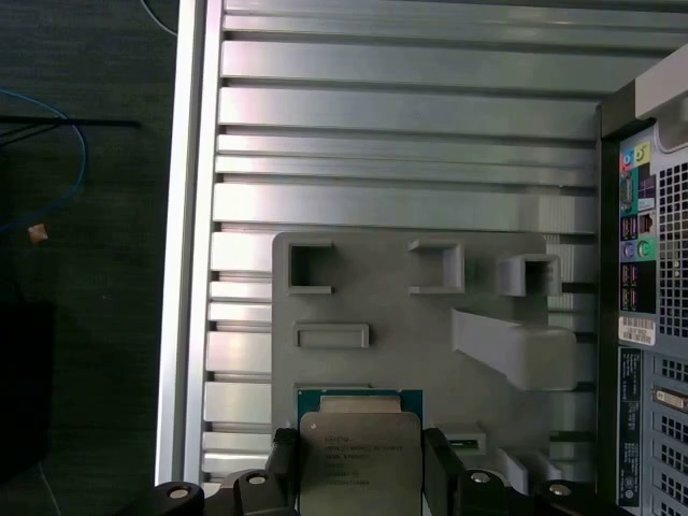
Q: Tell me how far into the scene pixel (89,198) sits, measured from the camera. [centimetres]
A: 117.7 cm.
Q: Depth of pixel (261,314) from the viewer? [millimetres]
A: 339 mm.
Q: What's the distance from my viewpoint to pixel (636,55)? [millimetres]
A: 347 mm.
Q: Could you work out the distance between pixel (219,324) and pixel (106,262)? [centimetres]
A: 100.1 cm.
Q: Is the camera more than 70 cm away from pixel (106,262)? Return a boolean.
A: True
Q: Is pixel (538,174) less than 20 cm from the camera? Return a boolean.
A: False
